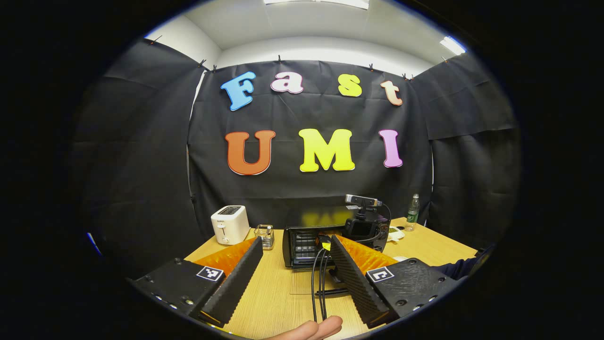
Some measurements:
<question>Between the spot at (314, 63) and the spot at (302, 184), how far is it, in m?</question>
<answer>1.016 m</answer>
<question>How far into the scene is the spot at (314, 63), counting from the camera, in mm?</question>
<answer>839 mm</answer>
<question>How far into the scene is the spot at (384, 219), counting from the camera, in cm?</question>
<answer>36.5 cm</answer>
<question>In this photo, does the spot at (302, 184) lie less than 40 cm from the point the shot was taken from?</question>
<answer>no</answer>
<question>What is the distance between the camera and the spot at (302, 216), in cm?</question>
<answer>46.0 cm</answer>
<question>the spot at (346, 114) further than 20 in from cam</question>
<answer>yes</answer>
